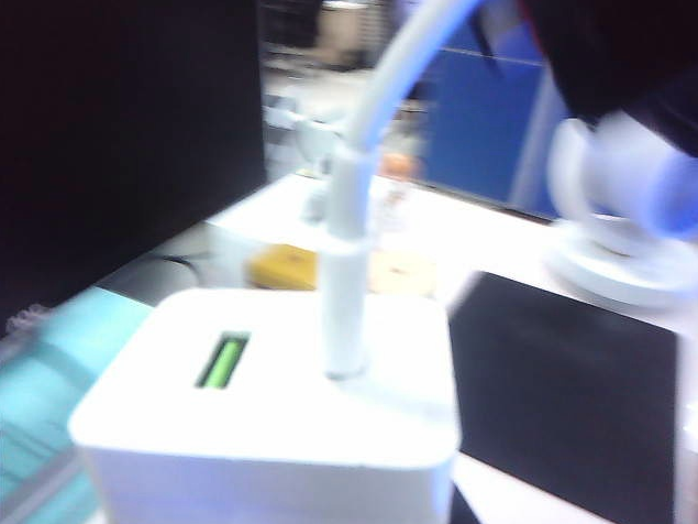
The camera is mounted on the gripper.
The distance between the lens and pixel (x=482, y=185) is 200 cm.
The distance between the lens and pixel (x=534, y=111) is 175 cm.
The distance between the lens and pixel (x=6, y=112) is 26 cm.
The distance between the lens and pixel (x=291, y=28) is 375 cm.
